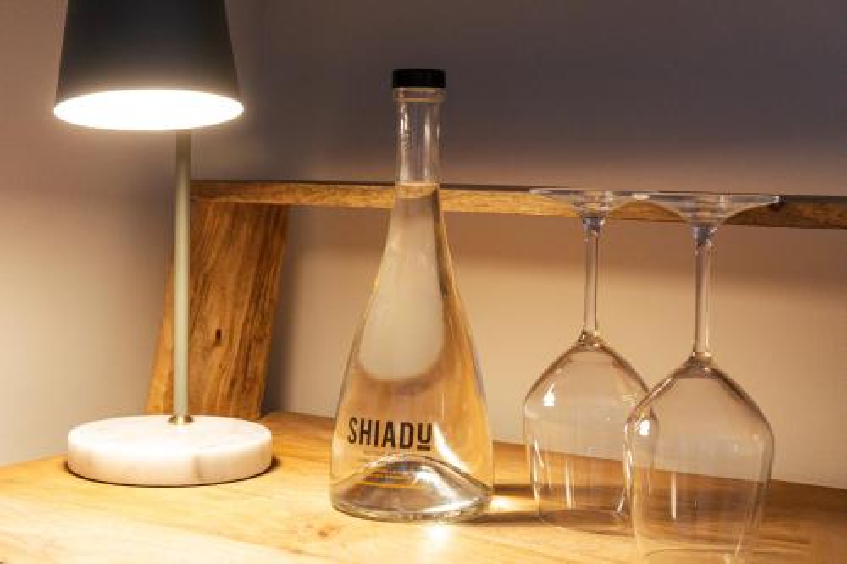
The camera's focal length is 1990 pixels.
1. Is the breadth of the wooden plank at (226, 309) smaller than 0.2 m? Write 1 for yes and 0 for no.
1
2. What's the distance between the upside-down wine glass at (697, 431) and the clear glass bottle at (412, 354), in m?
0.22 m
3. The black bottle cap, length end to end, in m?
0.03 m
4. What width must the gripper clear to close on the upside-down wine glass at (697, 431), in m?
0.09 m
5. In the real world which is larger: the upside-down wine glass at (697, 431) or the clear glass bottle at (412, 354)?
the clear glass bottle
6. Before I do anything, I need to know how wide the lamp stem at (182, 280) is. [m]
0.01 m
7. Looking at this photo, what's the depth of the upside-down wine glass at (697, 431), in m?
1.16 m
